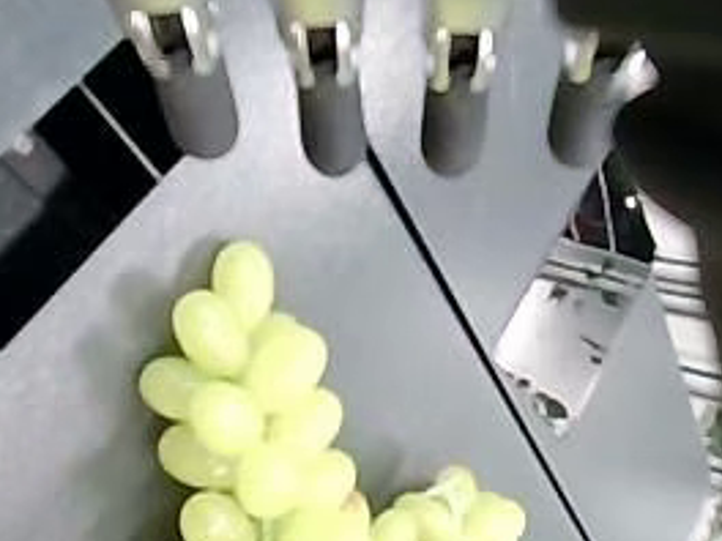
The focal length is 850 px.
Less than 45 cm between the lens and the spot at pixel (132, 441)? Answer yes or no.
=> Yes
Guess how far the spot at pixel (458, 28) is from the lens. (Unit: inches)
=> 5.7 in
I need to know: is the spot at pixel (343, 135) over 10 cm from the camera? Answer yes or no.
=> Yes
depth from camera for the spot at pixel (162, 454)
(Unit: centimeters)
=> 26.3 cm
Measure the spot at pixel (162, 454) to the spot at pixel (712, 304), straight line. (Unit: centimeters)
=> 22.3 cm
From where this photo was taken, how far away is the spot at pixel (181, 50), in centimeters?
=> 13.6 cm
